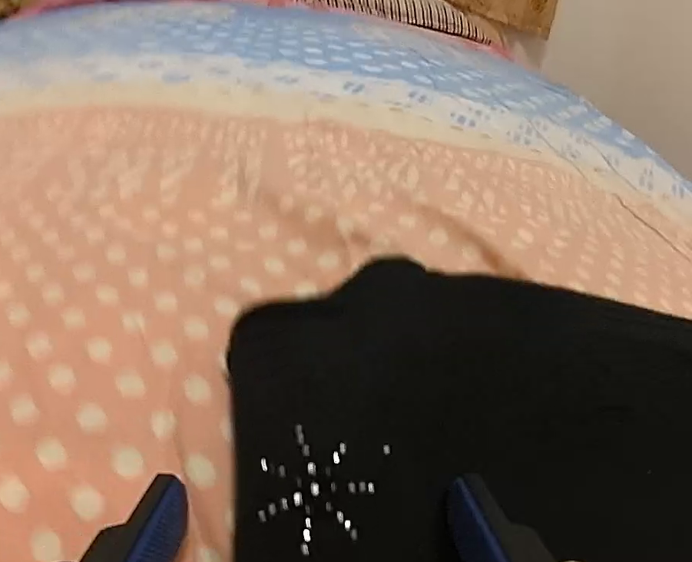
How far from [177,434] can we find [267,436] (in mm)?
30

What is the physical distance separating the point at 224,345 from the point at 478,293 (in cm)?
10.1

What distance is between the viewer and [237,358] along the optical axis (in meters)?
0.153

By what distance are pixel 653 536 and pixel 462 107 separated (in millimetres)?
500

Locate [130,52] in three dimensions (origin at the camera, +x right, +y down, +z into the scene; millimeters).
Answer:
(-257, -297, 499)

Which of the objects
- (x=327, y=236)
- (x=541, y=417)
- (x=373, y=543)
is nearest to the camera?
(x=373, y=543)

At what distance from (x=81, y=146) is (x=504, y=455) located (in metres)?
0.311

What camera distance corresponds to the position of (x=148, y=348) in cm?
15.7

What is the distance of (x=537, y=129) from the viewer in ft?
1.806

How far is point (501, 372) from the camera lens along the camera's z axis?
6.13 inches

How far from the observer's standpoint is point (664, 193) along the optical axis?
52.7cm

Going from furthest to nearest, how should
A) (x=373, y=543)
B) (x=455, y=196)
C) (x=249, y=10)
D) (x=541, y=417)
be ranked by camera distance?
(x=249, y=10), (x=455, y=196), (x=541, y=417), (x=373, y=543)

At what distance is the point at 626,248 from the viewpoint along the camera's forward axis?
0.299 metres

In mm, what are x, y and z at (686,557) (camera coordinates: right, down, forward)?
(116, 83, 105)

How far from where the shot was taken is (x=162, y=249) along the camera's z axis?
20.3 centimetres

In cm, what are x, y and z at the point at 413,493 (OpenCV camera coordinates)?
(1.9, 5.8, 12.0)

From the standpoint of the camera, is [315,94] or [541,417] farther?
[315,94]

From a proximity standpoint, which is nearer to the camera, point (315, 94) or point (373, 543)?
point (373, 543)

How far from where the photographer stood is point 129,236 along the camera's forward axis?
21.0 cm

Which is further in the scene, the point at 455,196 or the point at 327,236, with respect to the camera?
the point at 455,196

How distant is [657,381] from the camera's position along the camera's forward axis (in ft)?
0.541

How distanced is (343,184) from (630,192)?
37.0 centimetres

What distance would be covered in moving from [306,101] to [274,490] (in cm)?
37.2
